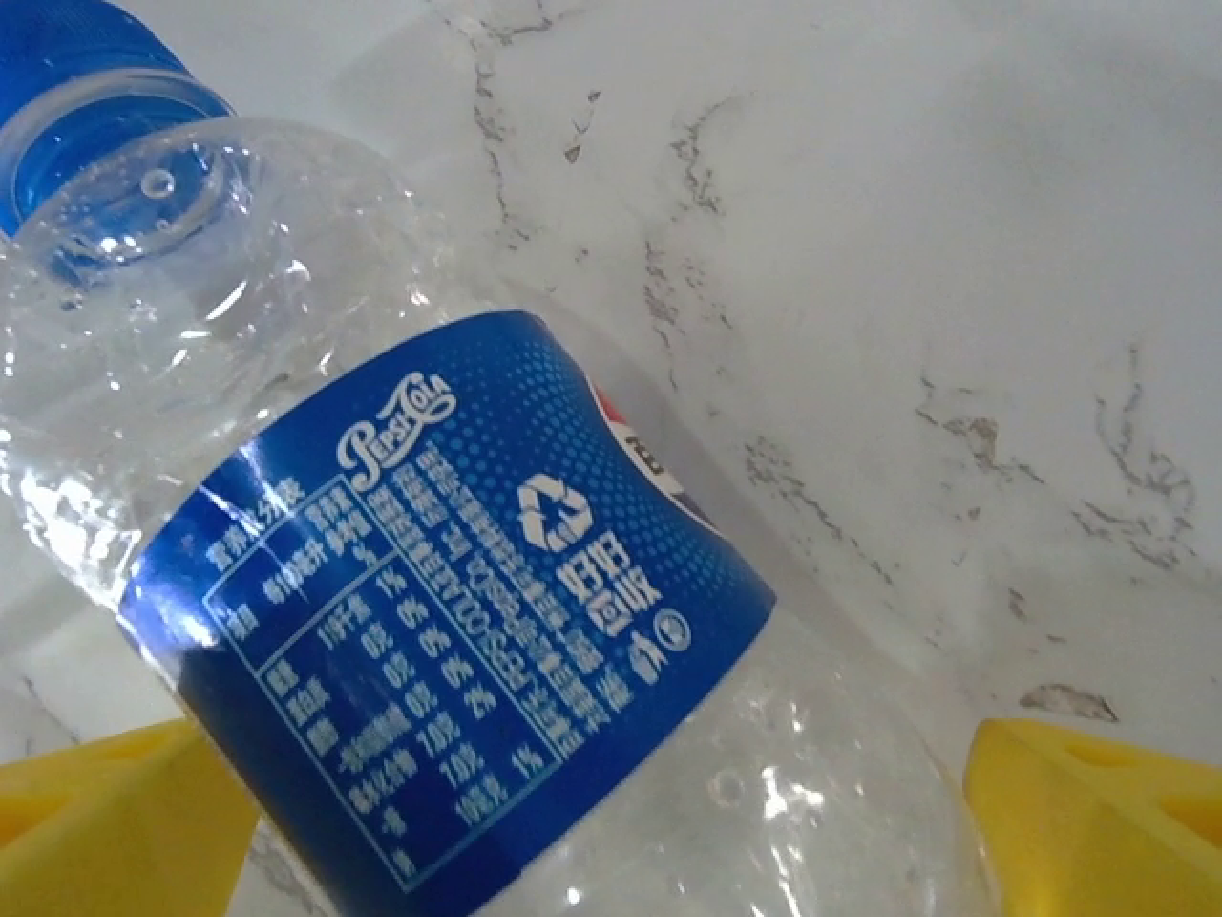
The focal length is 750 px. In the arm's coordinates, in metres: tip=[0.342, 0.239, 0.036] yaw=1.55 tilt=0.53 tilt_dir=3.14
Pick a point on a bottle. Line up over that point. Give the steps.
Bottle: at (485, 663)
Going straight down, the gripper lands at: (617, 713)
Error right in the image: about -0.010 m
Error up in the image: about 0.016 m
Image right, in the arm's axes = (cos(yaw), sin(yaw)) = (cos(1.55), sin(1.55)) = (0.021, 1.000)
Image up, in the arm's axes = (-sin(yaw), cos(yaw)) = (-1.000, 0.021)
Move = error right * image right + error up * image up = -0.010 * (0.021, 1.000) + 0.016 * (-1.000, 0.021) = (-0.016, -0.010) m
Target = tip + move = (0.342, 0.239) + (-0.016, -0.010) = (0.326, 0.229) m
Length of the move = sqrt((-0.016)^2 + (-0.010)^2) = 0.019 m
Lined up to begin with (within 0.02 m)? 0.019 < 0.02, so yes
